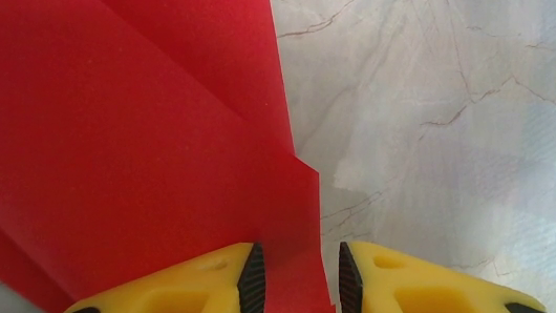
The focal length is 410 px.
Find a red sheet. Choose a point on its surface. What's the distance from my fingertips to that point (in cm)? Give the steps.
Where the fingertips would meet: pixel (299, 262), depth: about 9.3 cm
Red sheet: pixel (86, 120), depth: about 6.4 cm
Ahead = object depth - fingertip depth = 6.4 - 9.3 = -2.9 cm
Right of the fingertips: about -3.4 cm
Down from the fingertips: about -3.3 cm
Distance = sqrt(ahead^2 + right^2 + down^2) = sqrt((-2.9)^2 + (-3.4)^2 + (-3.3)^2) = 5.6 cm
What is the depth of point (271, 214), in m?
0.09
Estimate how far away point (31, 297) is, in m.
0.07
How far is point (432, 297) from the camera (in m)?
0.07
